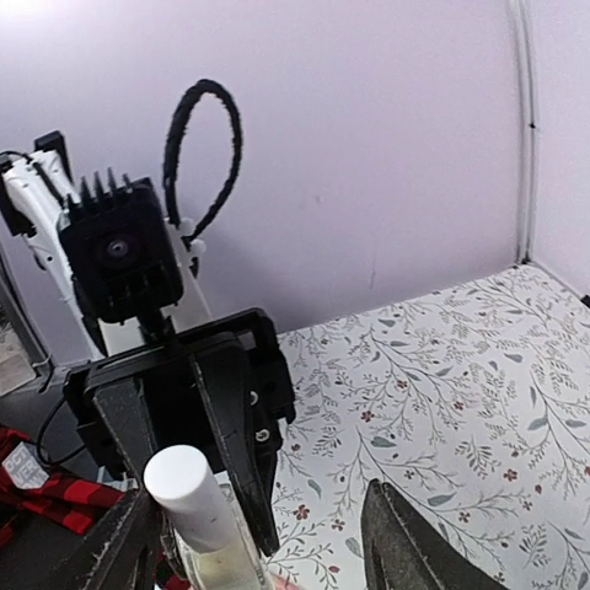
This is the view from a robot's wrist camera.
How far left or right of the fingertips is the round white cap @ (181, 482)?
17 mm to the left

